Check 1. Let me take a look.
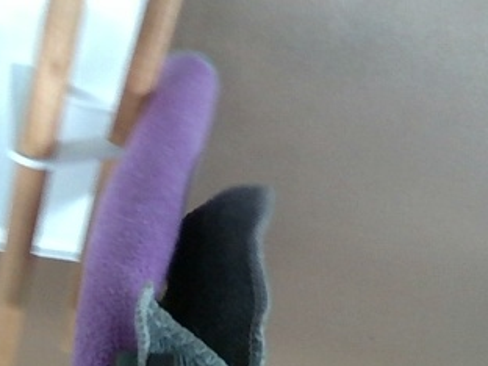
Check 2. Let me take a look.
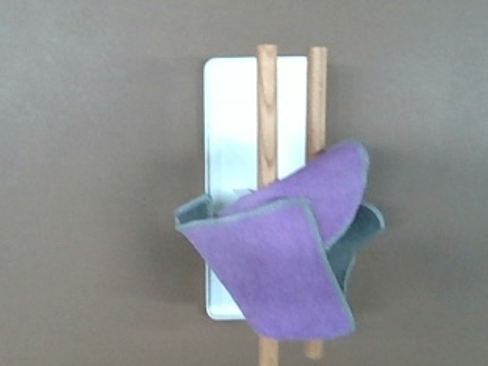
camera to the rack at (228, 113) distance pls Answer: 0.553 m
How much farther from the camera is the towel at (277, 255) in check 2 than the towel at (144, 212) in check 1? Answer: 0.181 m
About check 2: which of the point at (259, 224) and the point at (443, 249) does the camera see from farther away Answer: the point at (443, 249)
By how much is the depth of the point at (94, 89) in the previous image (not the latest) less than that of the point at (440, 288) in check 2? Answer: 0.244 m
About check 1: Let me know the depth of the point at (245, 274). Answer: 0.263 m
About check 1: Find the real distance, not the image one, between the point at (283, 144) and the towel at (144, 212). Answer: 0.193 m
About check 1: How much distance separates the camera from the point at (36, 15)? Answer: 0.331 m
